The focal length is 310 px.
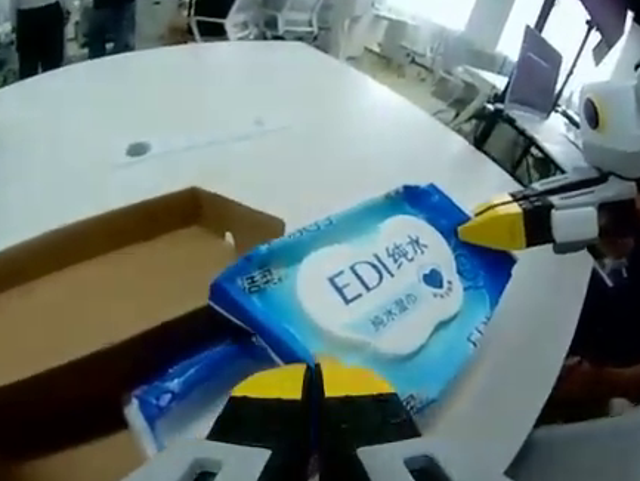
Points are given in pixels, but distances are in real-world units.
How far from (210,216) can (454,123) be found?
2333 mm

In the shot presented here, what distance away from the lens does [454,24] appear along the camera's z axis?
11.401 feet

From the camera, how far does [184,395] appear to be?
174 millimetres

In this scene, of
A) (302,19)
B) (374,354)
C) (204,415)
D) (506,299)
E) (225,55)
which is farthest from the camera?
(302,19)

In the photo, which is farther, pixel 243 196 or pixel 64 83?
pixel 64 83

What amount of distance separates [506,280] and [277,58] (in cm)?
87.0

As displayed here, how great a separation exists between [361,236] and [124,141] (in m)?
0.425

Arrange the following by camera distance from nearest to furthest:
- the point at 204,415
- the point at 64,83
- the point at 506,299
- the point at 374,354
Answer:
the point at 374,354 → the point at 204,415 → the point at 506,299 → the point at 64,83

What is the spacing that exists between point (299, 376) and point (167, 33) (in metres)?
3.079

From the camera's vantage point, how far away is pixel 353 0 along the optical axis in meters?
2.609

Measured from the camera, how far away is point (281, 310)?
0.134 metres

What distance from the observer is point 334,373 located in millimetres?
100

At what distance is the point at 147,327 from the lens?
0.159m

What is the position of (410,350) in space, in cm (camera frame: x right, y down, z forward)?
(4.3, 5.2, 13.8)

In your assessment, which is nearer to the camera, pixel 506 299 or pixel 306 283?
pixel 306 283

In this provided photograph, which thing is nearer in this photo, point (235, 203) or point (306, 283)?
point (306, 283)

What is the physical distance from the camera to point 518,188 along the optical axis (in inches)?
23.62

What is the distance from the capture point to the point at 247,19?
212.9cm

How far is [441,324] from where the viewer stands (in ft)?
0.509

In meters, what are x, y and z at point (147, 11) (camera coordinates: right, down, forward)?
(-1.490, -1.950, 1.835)

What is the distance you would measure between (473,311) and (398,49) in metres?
4.730

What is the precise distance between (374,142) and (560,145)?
0.581 meters

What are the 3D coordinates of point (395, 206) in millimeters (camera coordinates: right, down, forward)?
(50, -22, 203)
